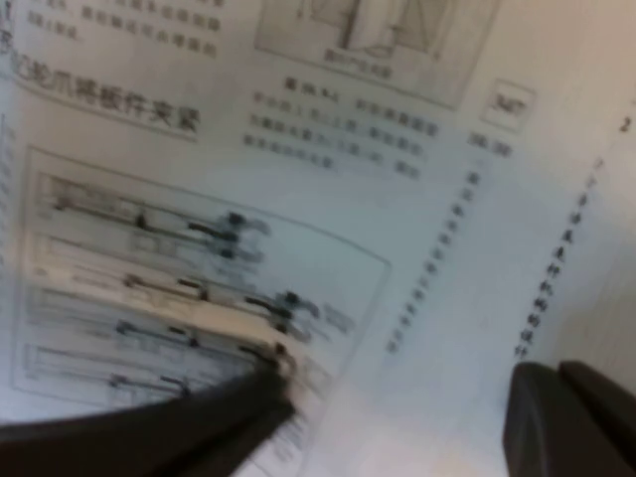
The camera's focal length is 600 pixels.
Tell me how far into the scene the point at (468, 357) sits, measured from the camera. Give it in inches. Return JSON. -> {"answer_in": 5.1}
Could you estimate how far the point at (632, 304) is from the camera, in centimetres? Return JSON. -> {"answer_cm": 12.2}
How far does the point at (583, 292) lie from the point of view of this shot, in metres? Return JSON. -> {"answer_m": 0.125}
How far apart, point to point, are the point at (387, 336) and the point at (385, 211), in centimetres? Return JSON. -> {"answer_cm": 2.8}
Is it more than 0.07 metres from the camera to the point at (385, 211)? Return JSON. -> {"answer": true}
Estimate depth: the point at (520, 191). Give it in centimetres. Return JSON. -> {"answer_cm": 12.2}
